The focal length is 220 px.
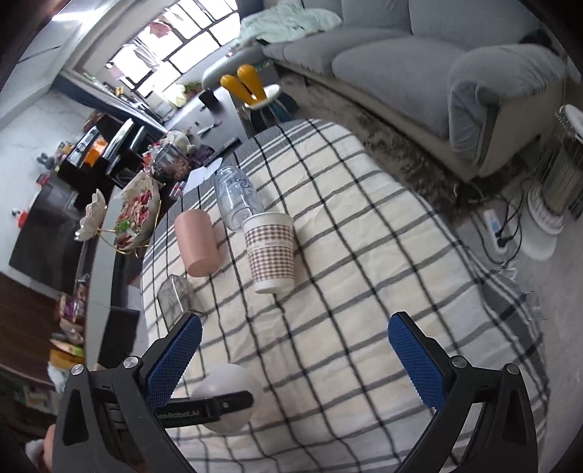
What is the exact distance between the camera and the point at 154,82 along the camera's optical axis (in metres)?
2.760

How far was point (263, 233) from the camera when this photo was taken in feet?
0.908

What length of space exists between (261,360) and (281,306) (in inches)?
3.20

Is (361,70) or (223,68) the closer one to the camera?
(361,70)

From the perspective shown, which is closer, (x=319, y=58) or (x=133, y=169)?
(x=319, y=58)

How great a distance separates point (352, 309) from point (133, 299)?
5.765 ft

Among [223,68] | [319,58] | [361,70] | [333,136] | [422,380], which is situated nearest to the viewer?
[422,380]

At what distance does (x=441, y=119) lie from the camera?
0.439 metres

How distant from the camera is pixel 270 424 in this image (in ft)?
0.762

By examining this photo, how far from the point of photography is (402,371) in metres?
0.201

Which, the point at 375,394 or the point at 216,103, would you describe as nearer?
the point at 375,394

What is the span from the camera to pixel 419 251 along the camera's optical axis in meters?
0.245

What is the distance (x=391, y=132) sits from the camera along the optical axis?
36.70 inches

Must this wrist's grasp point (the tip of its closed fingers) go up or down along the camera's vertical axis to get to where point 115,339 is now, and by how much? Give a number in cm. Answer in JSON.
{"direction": "down", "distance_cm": 3.2}

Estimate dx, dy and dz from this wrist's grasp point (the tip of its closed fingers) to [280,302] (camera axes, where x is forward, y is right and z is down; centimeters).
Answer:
(17.2, -2.1, 3.4)

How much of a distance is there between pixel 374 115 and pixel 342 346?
1.229 meters

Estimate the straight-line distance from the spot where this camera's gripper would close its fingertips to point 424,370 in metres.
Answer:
0.080

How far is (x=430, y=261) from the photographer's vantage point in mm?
234

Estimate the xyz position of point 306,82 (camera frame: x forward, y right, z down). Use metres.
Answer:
(1.459, 0.099, -1.377)

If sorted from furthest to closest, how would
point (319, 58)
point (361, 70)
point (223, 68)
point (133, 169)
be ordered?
point (133, 169) → point (223, 68) → point (319, 58) → point (361, 70)

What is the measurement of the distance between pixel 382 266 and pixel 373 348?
0.100 metres

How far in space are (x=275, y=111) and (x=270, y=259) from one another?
4.272ft

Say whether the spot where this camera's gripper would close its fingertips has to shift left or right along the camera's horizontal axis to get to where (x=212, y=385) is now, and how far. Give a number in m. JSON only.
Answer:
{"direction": "left", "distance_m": 0.084}

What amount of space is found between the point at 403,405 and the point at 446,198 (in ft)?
2.584

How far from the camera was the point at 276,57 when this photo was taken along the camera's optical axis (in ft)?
4.549

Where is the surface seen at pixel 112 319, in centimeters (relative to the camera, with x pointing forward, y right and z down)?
(12.6, -14.1, 5.4)

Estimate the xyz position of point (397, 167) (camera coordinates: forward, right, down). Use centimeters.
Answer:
(85.2, 44.4, -35.9)
